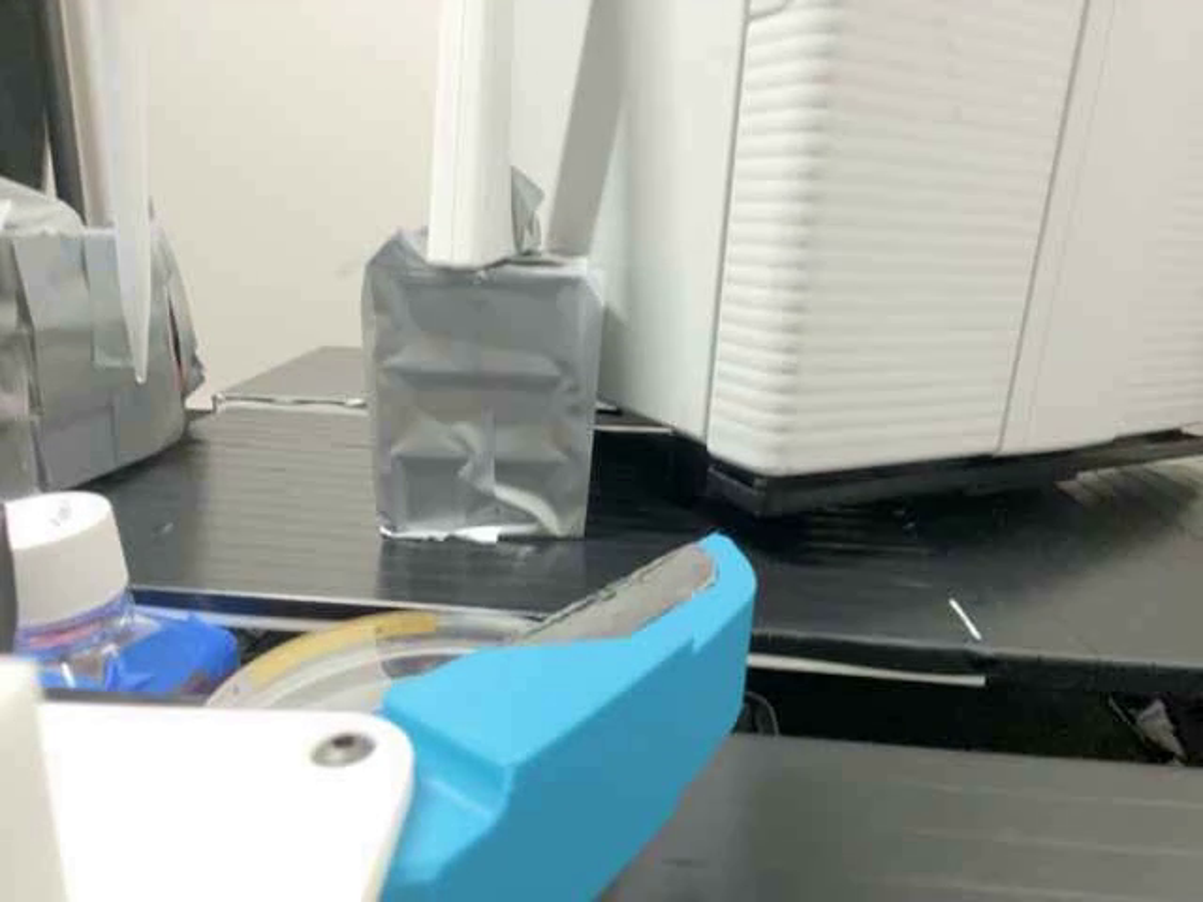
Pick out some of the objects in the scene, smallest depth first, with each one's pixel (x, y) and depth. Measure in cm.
clear plastic bottle: [78, 615]; 23.6 cm
white ribbed appliance: [826, 235]; 29.1 cm
gray duct-taped container: [482, 384]; 32.9 cm
gray duct-taped container: [74, 410]; 37.1 cm

